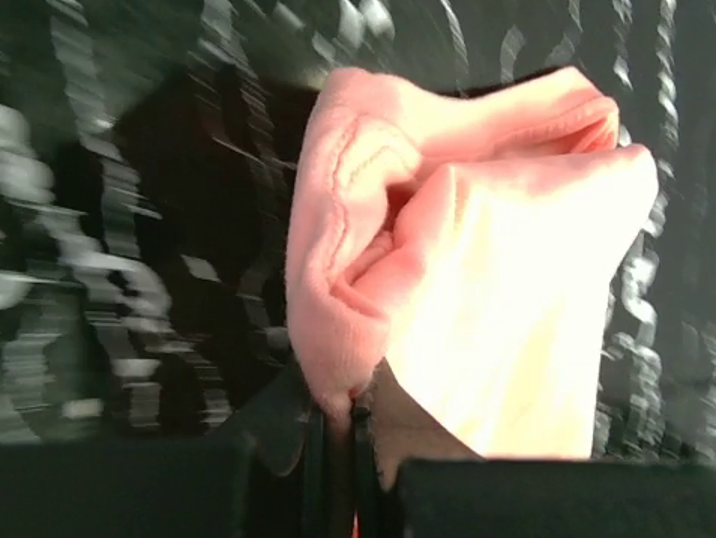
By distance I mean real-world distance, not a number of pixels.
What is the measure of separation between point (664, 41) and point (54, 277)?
30.1cm

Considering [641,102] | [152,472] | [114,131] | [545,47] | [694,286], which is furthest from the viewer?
[694,286]

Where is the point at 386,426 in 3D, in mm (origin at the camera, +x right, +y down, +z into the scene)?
(4, 24, 91)

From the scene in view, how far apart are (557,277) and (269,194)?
0.109 meters

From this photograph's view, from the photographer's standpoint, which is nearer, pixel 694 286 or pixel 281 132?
pixel 281 132

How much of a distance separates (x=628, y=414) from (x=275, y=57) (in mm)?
319

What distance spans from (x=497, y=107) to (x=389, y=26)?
0.049 metres

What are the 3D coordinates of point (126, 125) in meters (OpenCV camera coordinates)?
(-0.070, -0.043, 0.176)

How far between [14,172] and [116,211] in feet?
0.097

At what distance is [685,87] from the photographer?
318mm

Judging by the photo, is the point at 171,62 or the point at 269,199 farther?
the point at 269,199

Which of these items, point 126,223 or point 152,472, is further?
point 126,223

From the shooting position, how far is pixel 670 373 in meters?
0.394

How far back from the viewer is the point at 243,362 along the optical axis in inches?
8.59

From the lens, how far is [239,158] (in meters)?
0.197

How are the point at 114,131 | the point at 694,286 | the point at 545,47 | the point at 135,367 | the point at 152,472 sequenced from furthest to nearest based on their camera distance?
1. the point at 694,286
2. the point at 545,47
3. the point at 135,367
4. the point at 114,131
5. the point at 152,472

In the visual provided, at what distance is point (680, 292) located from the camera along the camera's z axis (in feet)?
1.223

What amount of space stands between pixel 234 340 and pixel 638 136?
0.768 ft

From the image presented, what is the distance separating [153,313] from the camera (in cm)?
19.5

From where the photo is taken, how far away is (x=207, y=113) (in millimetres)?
188

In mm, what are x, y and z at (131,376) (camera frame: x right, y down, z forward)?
(-77, 36, 196)

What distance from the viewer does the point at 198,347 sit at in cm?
20.7

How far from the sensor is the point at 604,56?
27.8cm
